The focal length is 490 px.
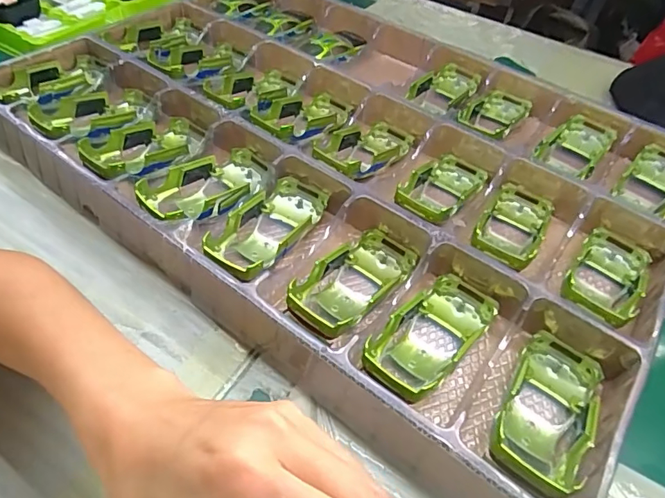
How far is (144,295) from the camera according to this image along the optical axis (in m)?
0.387

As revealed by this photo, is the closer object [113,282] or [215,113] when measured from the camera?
[113,282]

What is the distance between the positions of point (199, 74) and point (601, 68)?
0.587 meters

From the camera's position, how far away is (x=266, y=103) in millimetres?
533

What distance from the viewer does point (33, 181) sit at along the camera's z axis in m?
0.448

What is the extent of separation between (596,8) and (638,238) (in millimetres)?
1871

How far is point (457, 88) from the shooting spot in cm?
62.6

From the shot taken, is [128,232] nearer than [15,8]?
Yes

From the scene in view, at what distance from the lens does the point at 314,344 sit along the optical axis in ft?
1.068

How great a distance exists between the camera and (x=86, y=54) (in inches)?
21.87

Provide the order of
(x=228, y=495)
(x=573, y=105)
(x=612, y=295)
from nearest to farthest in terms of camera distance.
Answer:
(x=228, y=495)
(x=612, y=295)
(x=573, y=105)

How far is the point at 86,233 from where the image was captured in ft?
1.370

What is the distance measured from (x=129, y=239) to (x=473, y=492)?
0.319 m

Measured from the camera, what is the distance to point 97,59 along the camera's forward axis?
1.829 ft

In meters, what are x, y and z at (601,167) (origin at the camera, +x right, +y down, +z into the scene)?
(0.300, -0.093, 0.567)

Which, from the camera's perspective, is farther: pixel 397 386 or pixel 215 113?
pixel 215 113

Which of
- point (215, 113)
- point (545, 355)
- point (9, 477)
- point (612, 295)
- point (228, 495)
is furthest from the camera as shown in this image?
point (215, 113)

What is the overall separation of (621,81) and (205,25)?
571mm

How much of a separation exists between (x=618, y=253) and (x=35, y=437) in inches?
19.64

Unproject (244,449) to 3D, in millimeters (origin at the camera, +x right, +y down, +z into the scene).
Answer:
(-28, 64, 155)

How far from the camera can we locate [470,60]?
621 mm

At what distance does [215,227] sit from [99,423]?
25.0 cm

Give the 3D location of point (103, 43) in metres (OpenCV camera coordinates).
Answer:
(-0.271, -0.242, 0.549)
